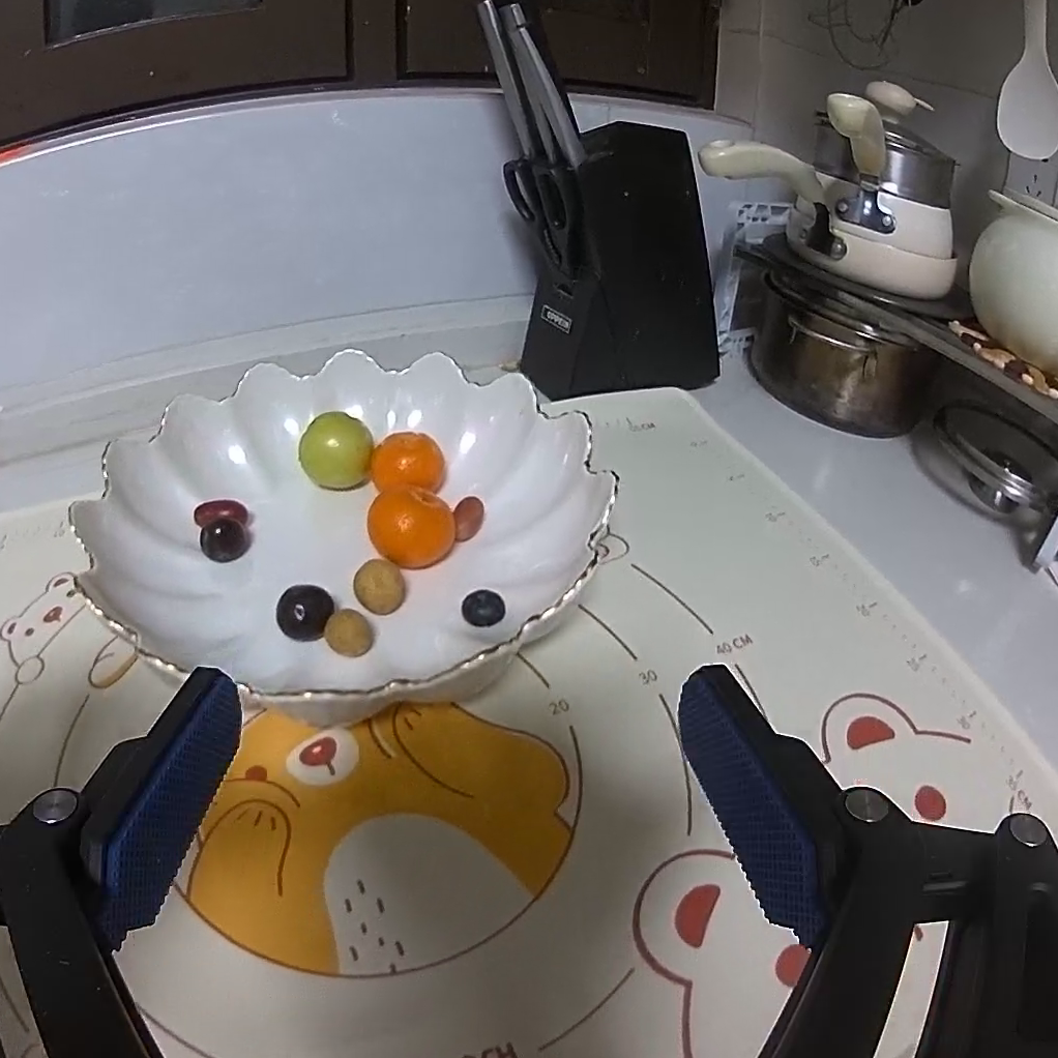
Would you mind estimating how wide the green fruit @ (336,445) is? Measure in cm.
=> 4.6 centimetres or so.
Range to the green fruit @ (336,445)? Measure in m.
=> It's roughly 0.389 metres from the lens.
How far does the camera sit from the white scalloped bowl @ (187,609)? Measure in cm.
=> Close to 31.6 centimetres.
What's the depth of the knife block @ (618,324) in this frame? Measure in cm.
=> That's 47.9 centimetres.
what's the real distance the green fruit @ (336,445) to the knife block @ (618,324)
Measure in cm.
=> That's roughly 24.4 centimetres.
